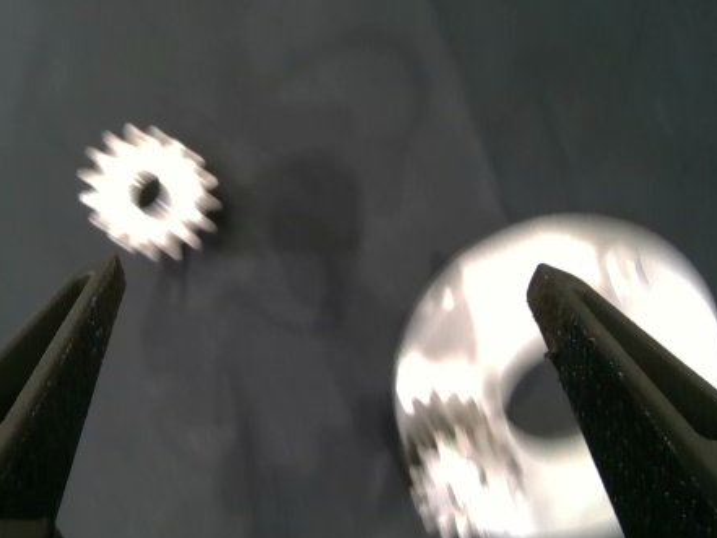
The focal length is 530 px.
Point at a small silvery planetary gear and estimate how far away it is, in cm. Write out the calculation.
Pixel: (147, 197)
Edges: (110, 238), (185, 148)
Apparent span = sqrt((185 - 110)^2 + (238 - 148)^2) = 117 px
Physical span ≈ 4.2 cm
Depth = focal length * physical span / apparent span = 530 * 4.2 / 117 = 19.0 cm
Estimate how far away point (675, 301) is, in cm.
21.4
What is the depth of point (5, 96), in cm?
19.9
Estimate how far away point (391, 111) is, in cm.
20.3
